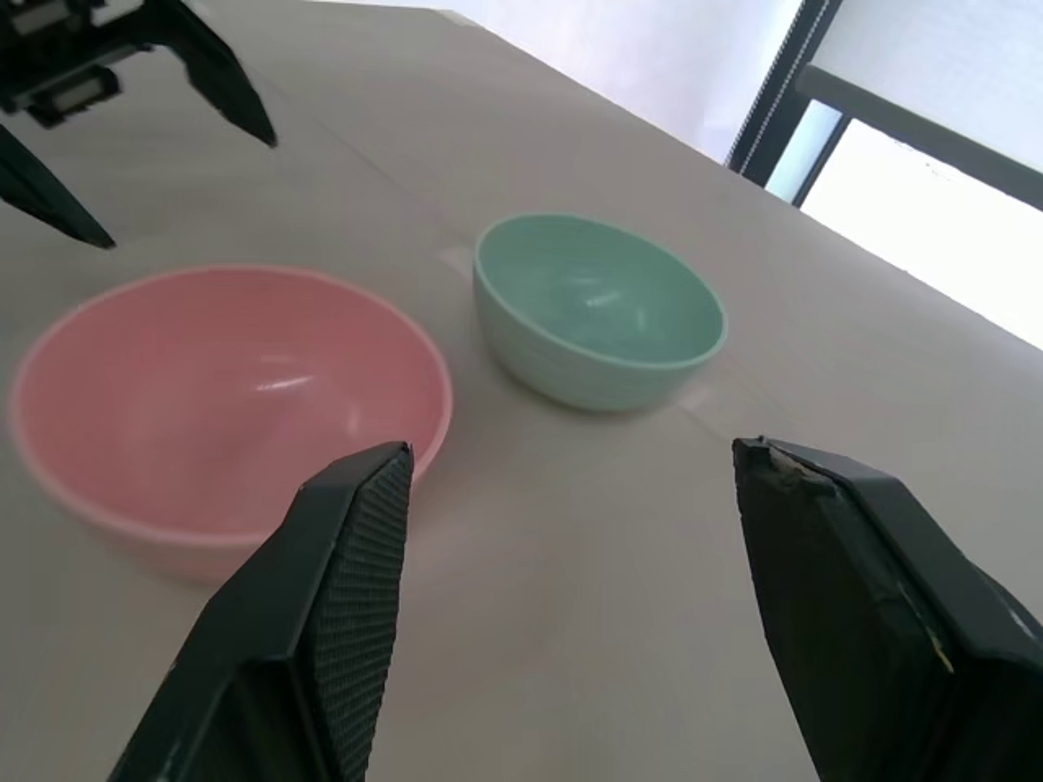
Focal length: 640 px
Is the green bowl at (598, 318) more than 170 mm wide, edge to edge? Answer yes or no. no
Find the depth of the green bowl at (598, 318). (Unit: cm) 37.5 cm.
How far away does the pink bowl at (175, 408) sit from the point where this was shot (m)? The camera is 0.247 m from the pink bowl at (175, 408).
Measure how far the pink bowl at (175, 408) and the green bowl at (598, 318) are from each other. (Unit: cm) Straight line: 22.7 cm.
